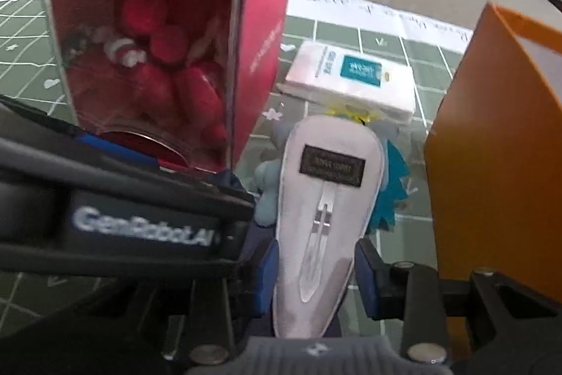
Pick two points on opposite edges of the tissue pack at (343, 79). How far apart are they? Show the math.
Real size ~ 9.7 cm
Endpoints: (290, 67), (415, 97)
Apparent size = sqrt((415 - 290)**2 + (97 - 67)**2) = 129 px
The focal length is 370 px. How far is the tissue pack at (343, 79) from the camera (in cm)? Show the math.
Distance from the camera = focal length * real size / apparent size = 370 * 9.7 / 129 = 27.8 cm
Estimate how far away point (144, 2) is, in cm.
14.5
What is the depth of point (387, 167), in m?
0.20
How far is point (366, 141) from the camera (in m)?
0.19
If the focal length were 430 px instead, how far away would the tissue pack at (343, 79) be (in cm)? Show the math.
Distance from the camera = focal length * real size / apparent size = 430 * 9.7 / 129 = 32.3 cm
